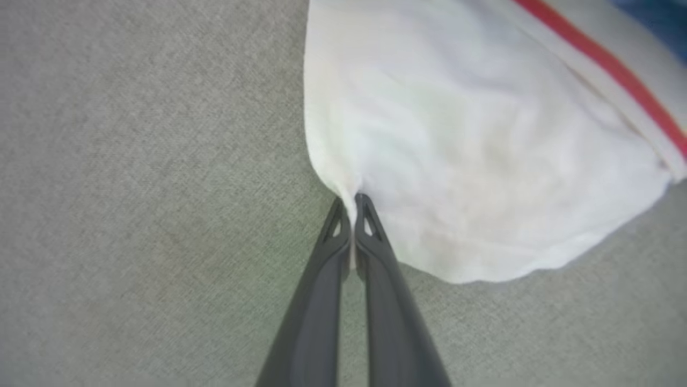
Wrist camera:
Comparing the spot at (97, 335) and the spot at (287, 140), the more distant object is the spot at (97, 335).
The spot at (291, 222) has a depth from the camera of 3.6 inches.
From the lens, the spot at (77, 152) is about 3.6 inches away.
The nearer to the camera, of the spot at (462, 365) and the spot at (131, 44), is the spot at (131, 44).
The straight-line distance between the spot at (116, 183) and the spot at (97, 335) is 2.9 inches.
